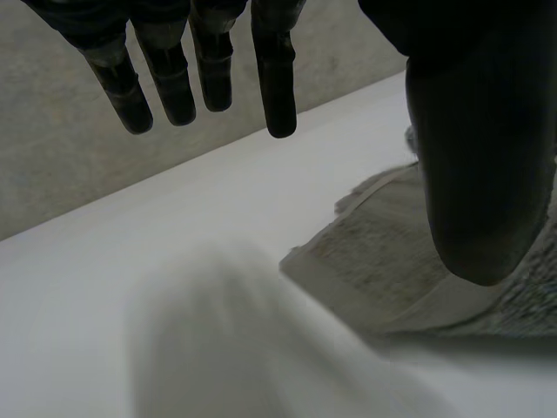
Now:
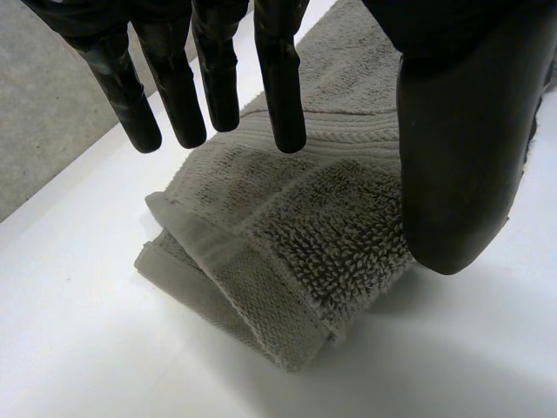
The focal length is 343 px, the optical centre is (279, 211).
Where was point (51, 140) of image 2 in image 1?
[187, 134]
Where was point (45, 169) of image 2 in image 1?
[173, 156]
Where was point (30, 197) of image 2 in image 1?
[152, 175]
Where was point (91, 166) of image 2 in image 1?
[217, 166]
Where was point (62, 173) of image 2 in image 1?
[185, 164]
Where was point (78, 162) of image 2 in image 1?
[203, 159]
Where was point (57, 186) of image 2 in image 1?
[181, 174]
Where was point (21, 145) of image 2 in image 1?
[163, 130]
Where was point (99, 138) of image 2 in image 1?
[224, 145]
